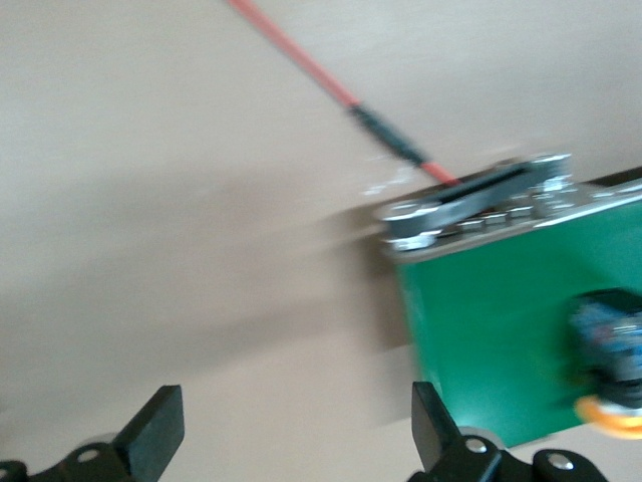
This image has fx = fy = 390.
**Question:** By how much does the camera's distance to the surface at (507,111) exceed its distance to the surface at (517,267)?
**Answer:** The gap is 40 millimeters.

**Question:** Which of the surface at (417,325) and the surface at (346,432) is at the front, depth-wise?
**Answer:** It's the surface at (417,325).

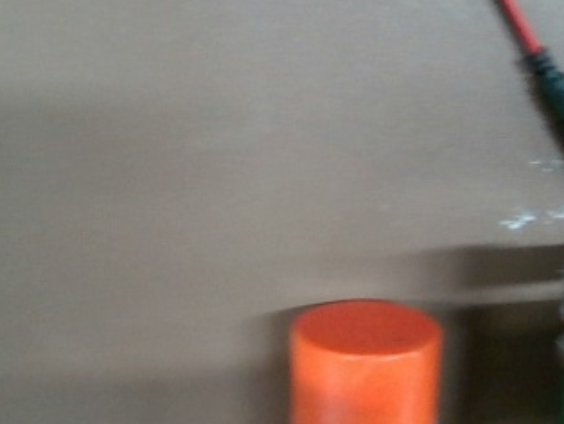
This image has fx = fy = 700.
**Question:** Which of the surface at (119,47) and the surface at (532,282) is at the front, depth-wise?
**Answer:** It's the surface at (119,47).

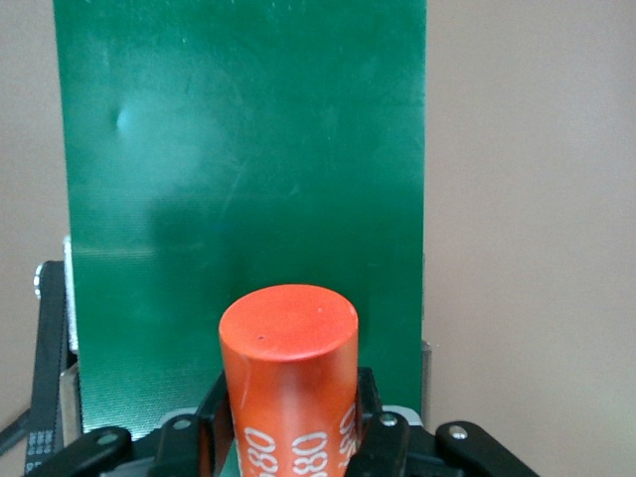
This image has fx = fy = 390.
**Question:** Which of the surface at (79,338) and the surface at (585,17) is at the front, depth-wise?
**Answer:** It's the surface at (79,338).

